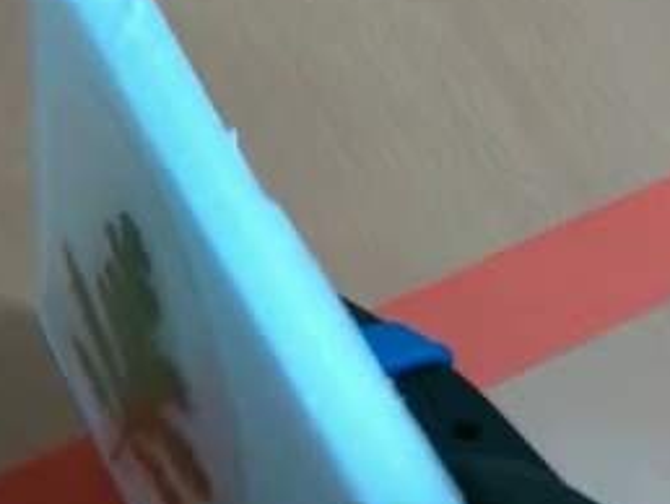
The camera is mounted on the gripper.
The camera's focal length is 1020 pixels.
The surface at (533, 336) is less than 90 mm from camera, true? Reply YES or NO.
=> NO
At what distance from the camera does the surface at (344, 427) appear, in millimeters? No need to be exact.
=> 73 mm
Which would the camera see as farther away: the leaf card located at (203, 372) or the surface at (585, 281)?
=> the surface at (585, 281)
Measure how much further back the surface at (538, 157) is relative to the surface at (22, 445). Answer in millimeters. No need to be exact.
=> 44 mm
